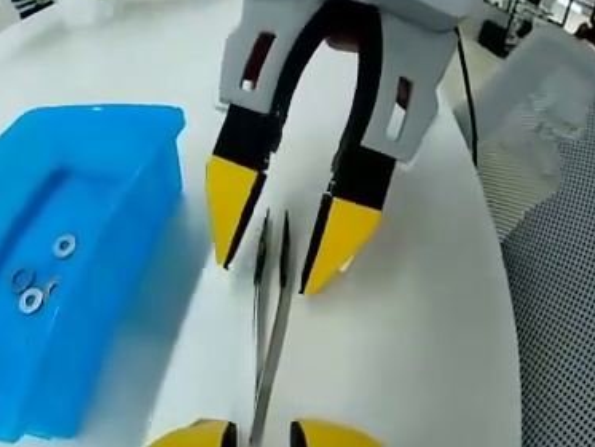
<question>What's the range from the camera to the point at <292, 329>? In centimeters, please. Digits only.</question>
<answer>14.7</answer>
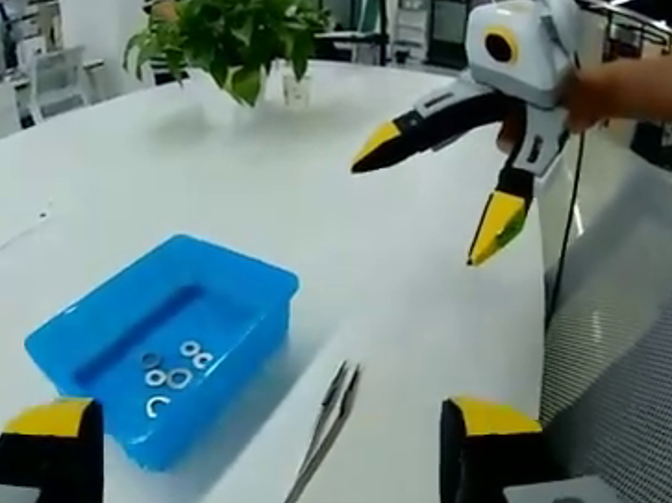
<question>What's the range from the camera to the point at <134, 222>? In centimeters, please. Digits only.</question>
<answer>42.1</answer>
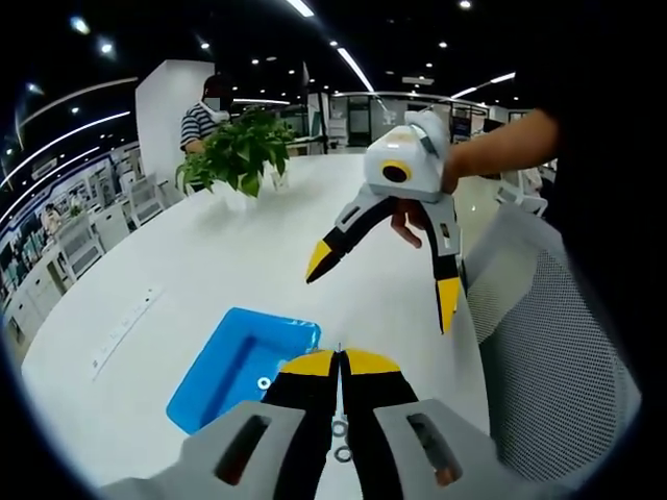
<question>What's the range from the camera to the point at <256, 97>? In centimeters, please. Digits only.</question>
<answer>423.6</answer>
